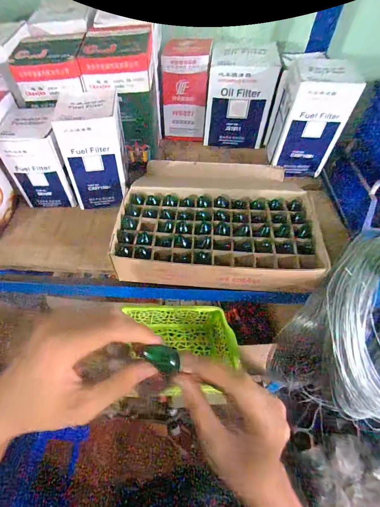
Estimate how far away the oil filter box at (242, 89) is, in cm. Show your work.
Endpoints: (247, 42), (238, 148)
True size ≈ 19.9 cm
Size in the image = √((247 − 238)² + (148 − 42)²) = 106 px
Focal length ≈ 290 px
Depth = focal length × true size / size in the image = 290 × 19.9 / 106 = 54.4 cm
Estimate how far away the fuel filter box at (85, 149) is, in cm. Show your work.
Endpoints: (81, 92), (100, 208)
True size ≈ 18.7 cm
Size in the image = √((100 − 81)² + (208 − 92)²) = 118 px
Depth = focal length × true size / size in the image = 290 × 18.7 / 118 = 46.0 cm
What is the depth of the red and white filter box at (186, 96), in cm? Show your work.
Endpoints: (187, 38), (177, 140)
True size ≈ 20.0 cm
Size in the image = √((187 − 177)² + (140 − 38)²) = 102 px
Depth = focal length × true size / size in the image = 290 × 20.0 / 102 = 56.9 cm
